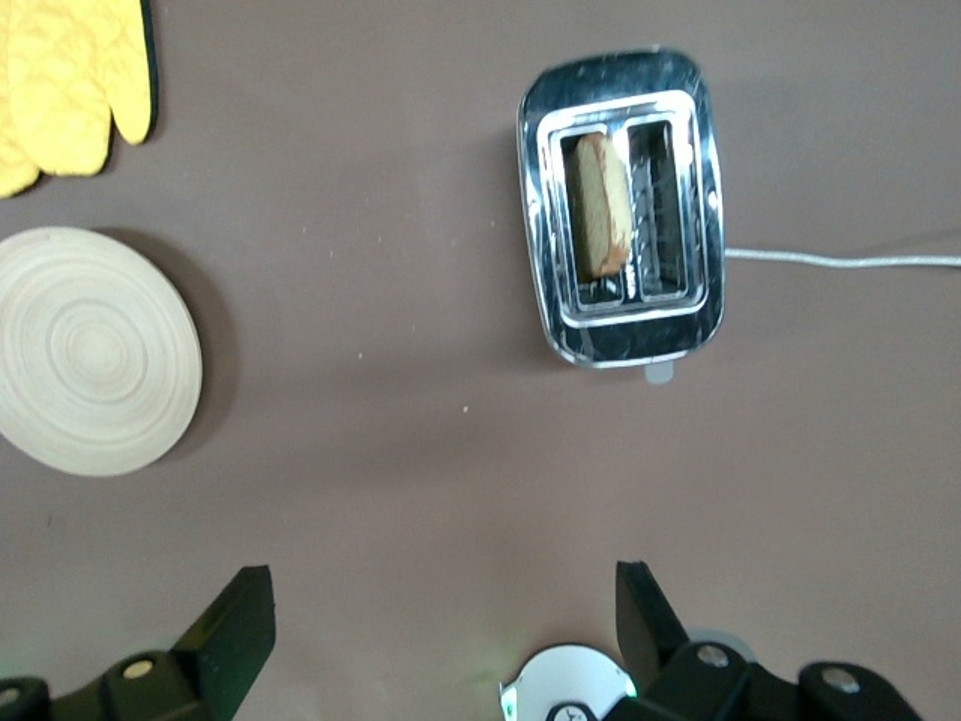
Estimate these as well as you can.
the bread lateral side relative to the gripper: right
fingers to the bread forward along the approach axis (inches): 11
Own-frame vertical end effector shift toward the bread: up
